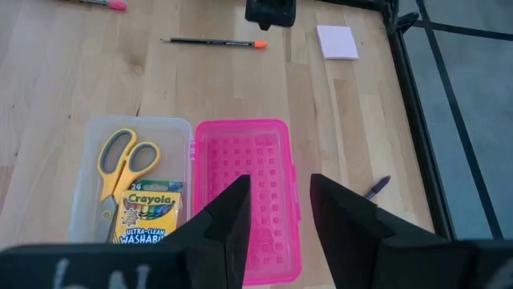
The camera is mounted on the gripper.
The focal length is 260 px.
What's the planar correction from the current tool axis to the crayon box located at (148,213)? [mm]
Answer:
Left: 142 millimetres, down: 133 millimetres.
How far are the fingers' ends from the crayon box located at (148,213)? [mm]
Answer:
257 millimetres.
